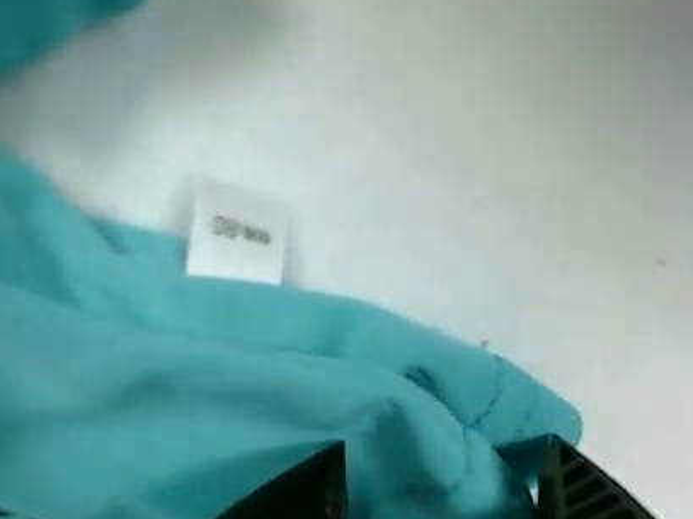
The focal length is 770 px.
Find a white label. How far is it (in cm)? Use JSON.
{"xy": [239, 245], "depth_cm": 13.0}
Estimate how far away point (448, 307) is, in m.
0.144
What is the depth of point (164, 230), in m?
0.131
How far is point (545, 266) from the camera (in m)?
0.141
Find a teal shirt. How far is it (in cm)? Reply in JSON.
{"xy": [118, 393], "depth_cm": 12.9}
